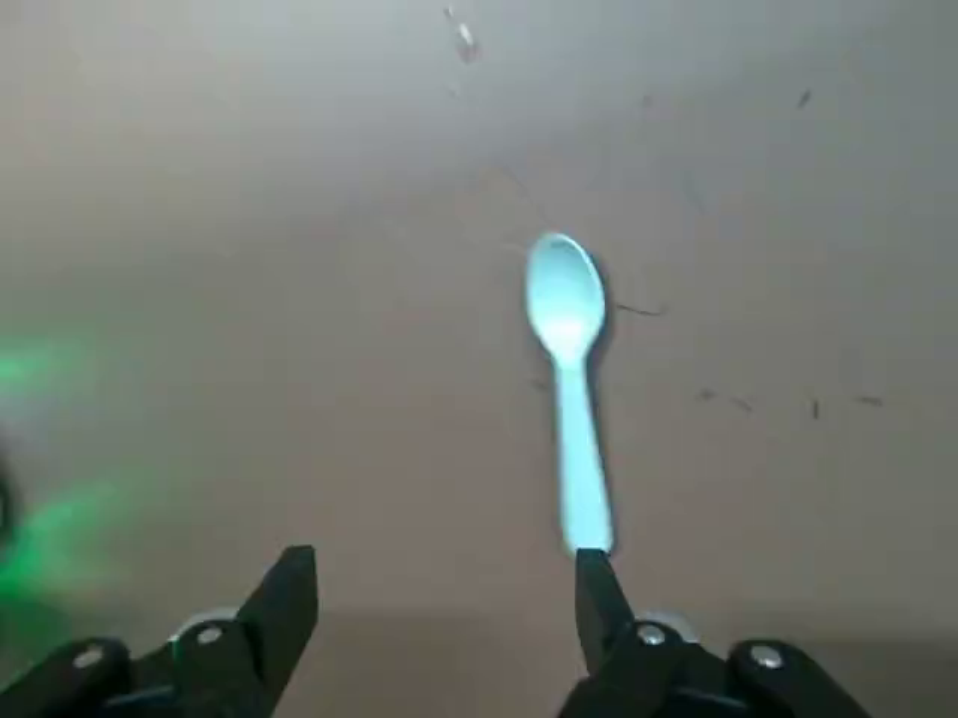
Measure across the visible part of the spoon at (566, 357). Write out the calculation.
Actual size ~ 15.6 cm
Edges: (563, 235), (573, 550)
Size in the image = sqrt((573 - 563)**2 + (550 - 235)**2) = 315 px
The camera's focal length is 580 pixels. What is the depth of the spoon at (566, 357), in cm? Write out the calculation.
Distance from the camera = focal length * actual size / size in the image = 580 * 15.6 / 315 = 28.7 cm
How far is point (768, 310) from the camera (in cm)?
23.4
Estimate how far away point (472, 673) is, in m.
0.34
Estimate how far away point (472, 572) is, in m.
0.33
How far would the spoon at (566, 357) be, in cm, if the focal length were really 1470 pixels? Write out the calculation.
Distance from the camera = focal length * actual size / size in the image = 1470 * 15.6 / 315 = 72.8 cm
